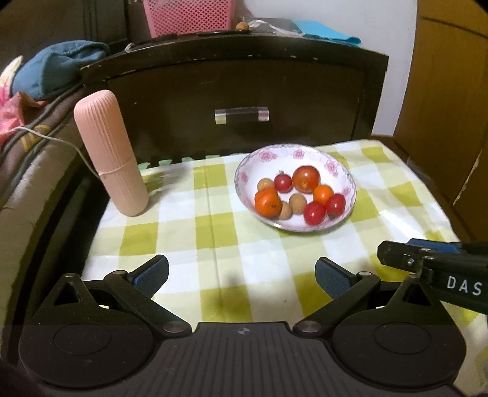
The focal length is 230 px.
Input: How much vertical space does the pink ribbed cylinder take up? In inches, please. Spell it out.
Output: Seven inches.
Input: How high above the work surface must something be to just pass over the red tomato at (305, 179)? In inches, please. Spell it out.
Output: Two inches.
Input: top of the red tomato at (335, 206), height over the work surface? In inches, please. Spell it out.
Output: Two inches.
